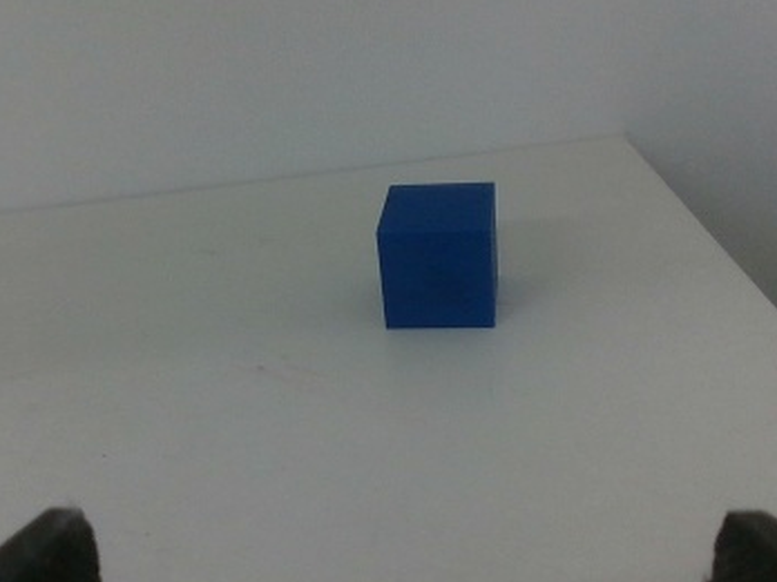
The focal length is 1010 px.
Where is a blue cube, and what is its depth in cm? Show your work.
Position in the image: (436, 257)
Opposite edges: (437, 183), (437, 326)
Apparent size = 326 - 183 = 143 px
Actual size: about 6.6 cm
Depth = focal length * actual size / apparent size = 1010 * 6.6 / 143 = 46.6 cm
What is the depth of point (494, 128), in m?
0.633
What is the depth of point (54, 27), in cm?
58.5
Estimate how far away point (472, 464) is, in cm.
36.8
